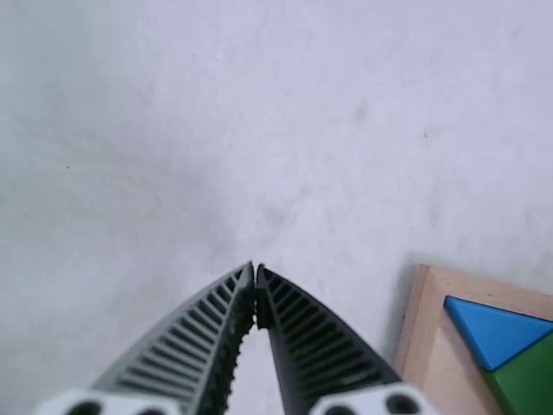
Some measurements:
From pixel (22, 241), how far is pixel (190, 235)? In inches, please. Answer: 2.5
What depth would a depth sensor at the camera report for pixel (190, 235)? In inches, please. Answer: 6.0
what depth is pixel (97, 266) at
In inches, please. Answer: 5.9
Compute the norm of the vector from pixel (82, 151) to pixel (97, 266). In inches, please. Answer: 1.8
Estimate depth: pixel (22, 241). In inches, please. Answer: 5.9
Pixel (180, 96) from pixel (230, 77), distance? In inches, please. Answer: 0.8
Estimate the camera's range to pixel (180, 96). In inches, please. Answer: 6.1
